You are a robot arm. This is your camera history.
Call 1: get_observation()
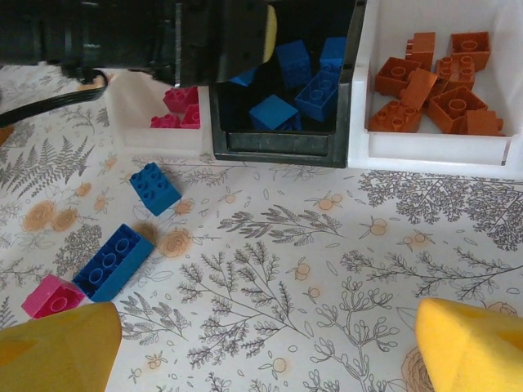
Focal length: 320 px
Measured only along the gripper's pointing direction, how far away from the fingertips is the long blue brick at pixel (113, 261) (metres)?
0.159
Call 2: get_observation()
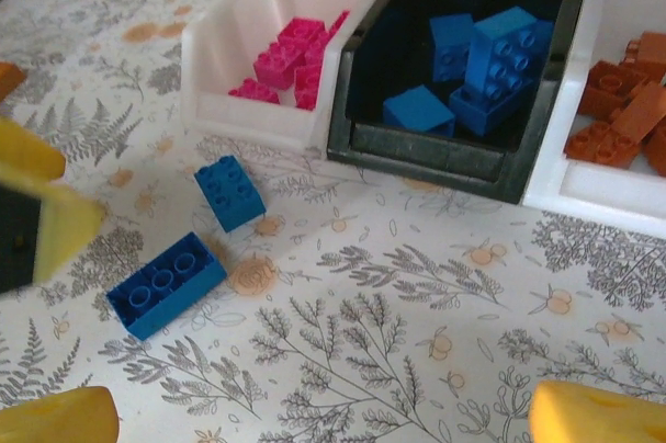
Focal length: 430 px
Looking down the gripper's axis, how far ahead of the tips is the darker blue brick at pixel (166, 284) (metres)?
0.156
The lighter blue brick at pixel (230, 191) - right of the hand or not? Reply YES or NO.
NO
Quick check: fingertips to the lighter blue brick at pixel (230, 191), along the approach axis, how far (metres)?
0.207
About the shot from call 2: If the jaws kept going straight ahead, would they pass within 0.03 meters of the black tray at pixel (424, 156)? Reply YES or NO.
NO
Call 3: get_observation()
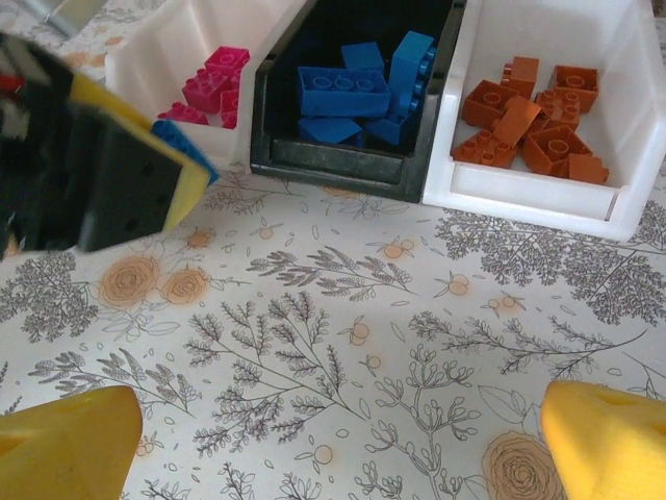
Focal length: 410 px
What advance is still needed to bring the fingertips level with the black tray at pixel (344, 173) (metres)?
0.198
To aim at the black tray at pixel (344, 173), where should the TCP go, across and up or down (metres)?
right 0.006, up 0.003
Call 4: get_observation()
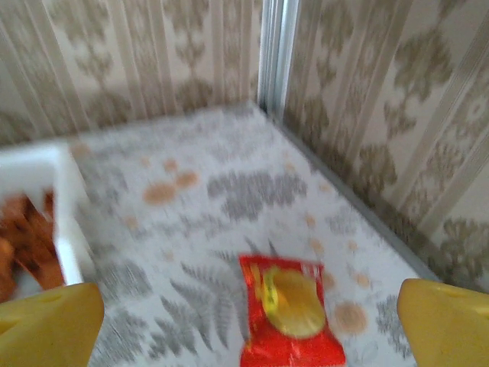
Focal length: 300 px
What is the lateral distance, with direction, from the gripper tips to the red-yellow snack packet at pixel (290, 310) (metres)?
right 0.036
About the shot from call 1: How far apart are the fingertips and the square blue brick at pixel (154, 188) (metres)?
0.246
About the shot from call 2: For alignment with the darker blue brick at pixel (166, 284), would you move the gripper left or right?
left
